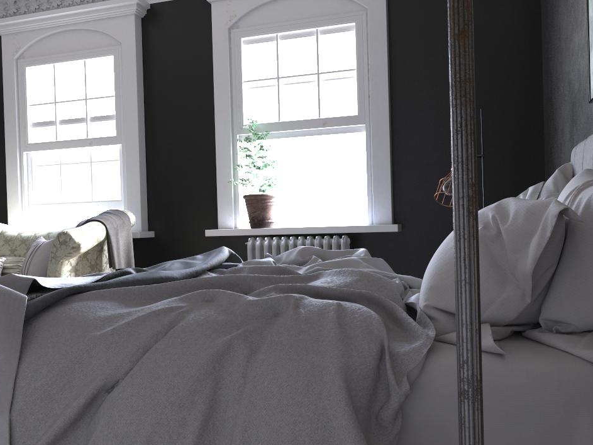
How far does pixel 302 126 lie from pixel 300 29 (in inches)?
38.5

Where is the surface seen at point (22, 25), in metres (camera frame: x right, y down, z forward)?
(-3.21, -2.30, 6.60)

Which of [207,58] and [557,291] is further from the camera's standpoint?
[207,58]

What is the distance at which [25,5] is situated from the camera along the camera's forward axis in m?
6.78

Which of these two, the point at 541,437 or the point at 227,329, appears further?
the point at 227,329

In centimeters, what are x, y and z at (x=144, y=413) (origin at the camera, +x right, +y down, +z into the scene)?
(-41, 52, 151)

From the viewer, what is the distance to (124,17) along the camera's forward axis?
6.26m

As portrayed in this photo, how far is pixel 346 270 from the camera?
2.17m

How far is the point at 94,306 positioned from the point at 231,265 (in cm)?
121

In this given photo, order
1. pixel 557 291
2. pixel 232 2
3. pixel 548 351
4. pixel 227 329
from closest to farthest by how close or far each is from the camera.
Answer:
pixel 548 351 → pixel 557 291 → pixel 227 329 → pixel 232 2

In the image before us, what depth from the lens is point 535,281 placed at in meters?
1.53

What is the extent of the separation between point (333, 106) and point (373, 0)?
3.48 feet

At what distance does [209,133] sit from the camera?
6.11m

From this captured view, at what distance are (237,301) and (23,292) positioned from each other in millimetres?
823

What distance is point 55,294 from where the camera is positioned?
193cm

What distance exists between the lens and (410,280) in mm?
2461

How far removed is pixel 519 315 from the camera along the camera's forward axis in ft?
5.17

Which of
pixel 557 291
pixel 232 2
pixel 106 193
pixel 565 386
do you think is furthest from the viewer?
pixel 106 193

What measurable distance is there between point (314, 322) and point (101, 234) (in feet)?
12.2

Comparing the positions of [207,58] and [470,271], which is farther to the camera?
[207,58]

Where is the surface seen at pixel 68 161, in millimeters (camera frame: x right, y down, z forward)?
(-2696, -719, 6632)

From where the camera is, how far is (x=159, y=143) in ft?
20.7

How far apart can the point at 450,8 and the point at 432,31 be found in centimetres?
499
